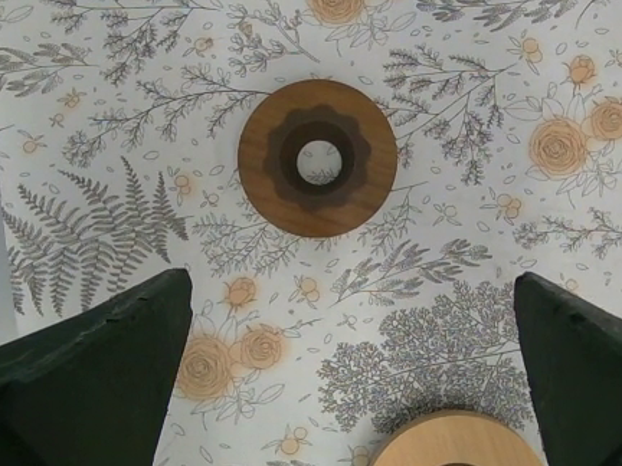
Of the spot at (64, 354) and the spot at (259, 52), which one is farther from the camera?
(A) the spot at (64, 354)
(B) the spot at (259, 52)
B
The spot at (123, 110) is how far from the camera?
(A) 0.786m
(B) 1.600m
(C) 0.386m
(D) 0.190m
C
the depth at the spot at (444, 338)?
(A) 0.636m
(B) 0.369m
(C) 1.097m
B
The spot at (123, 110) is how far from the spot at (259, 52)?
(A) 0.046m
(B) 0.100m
B
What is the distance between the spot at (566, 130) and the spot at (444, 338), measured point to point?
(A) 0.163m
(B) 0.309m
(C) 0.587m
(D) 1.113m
A
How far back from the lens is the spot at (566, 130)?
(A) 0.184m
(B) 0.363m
B
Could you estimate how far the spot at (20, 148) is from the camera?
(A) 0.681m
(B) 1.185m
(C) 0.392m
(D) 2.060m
C
